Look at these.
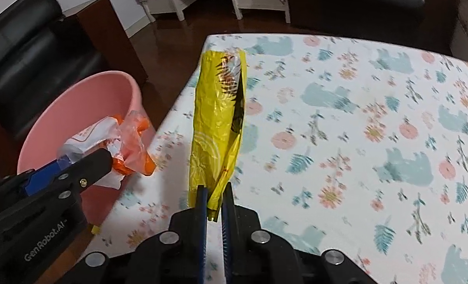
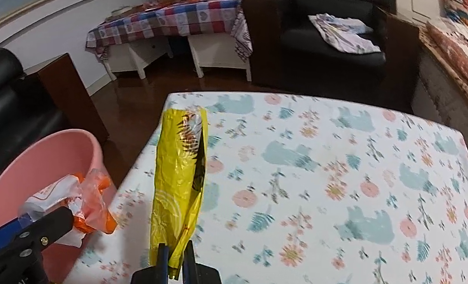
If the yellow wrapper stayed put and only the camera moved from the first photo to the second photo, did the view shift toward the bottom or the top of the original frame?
The top
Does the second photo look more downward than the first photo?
No
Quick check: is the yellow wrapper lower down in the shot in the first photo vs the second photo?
No
